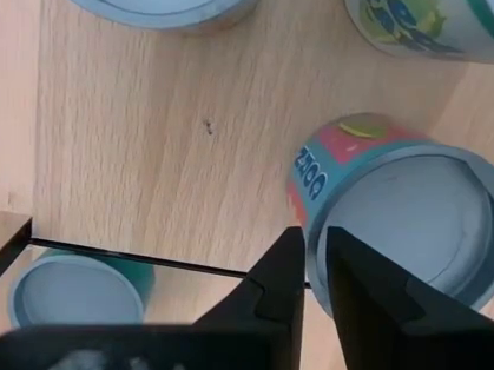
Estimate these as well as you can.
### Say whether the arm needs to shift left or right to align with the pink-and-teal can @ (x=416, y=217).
Right.

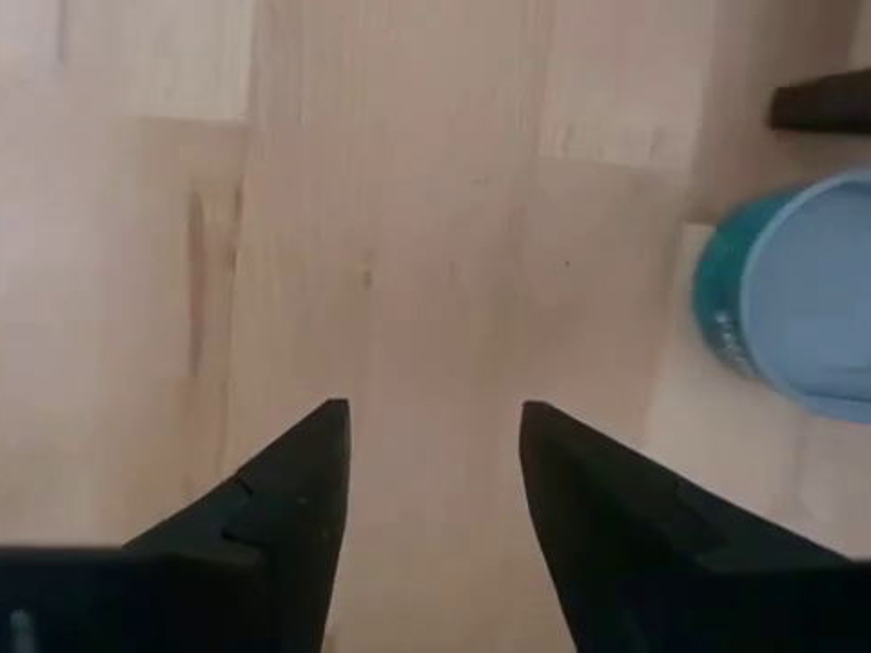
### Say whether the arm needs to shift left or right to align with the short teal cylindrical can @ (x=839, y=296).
Right.

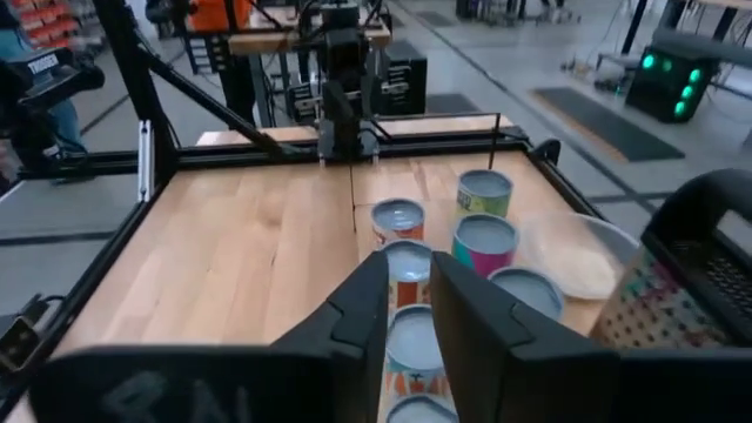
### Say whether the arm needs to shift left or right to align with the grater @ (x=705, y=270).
Right.

